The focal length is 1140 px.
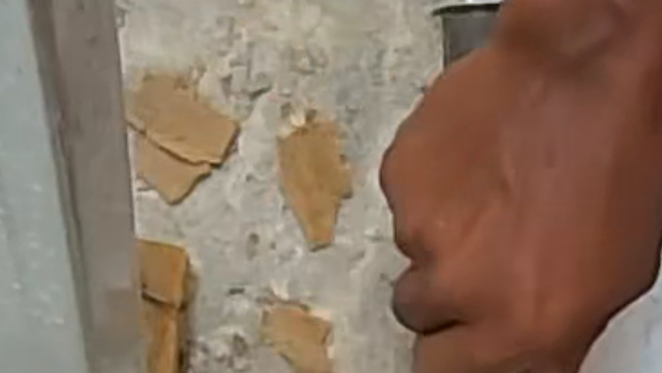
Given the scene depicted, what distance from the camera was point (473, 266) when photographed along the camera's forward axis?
0.328m

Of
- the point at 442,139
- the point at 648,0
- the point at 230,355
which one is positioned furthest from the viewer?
the point at 230,355

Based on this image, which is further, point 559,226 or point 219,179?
point 219,179

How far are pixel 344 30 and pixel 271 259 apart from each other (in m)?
0.106

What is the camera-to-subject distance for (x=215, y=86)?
488mm

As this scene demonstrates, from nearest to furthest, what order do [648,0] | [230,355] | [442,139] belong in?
[648,0] < [442,139] < [230,355]

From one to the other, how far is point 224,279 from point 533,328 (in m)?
0.181

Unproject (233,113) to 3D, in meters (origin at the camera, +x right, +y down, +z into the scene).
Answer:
(-0.042, -0.031, 0.486)

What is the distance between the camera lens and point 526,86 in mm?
322

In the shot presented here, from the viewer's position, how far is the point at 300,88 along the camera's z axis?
0.491 m

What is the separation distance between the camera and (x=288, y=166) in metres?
0.481

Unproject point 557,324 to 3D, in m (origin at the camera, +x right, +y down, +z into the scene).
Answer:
(0.065, 0.039, 0.326)

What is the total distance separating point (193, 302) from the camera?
0.471m

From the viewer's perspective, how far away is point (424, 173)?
13.39 inches

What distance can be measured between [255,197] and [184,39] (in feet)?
0.251

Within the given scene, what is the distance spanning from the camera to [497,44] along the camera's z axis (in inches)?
12.93

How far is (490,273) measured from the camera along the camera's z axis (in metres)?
0.326

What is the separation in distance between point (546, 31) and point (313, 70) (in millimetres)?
186

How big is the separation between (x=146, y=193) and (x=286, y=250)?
0.209 ft

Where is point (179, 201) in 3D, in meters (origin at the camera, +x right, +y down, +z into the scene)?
(-0.064, 0.006, 0.477)

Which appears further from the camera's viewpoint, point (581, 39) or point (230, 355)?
point (230, 355)

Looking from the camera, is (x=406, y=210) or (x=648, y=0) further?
(x=406, y=210)

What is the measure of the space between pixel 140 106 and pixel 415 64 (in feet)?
0.393
